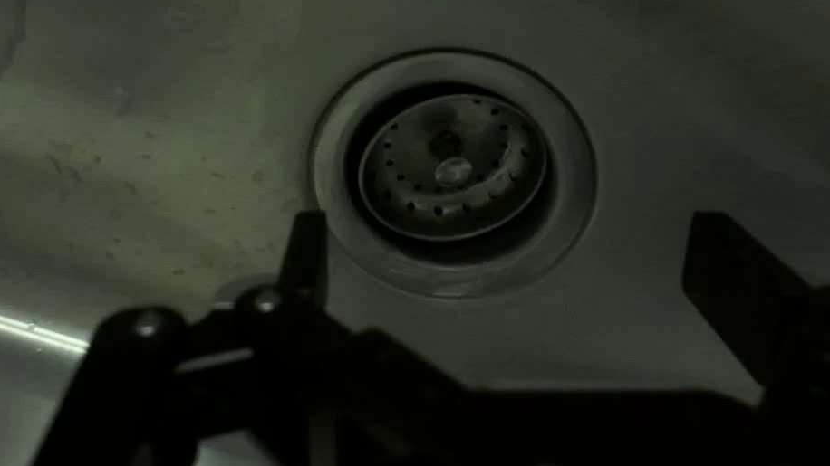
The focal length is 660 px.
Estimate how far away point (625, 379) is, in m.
0.310
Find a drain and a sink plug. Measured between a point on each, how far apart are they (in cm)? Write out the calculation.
Drain: at (332, 167), depth ~ 27.6 cm
Sink plug: at (451, 161), depth ~ 28.1 cm
Gap across the image ~ 5.0 cm
Depth gap = 28.1 - 27.6 = 0.5 cm
Distance = sqrt(gap across the image**2 + depth gap**2) = sqrt(5.0**2 + 0.5**2) = 5.0 cm
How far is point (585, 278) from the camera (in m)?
0.286
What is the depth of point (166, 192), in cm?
29.0
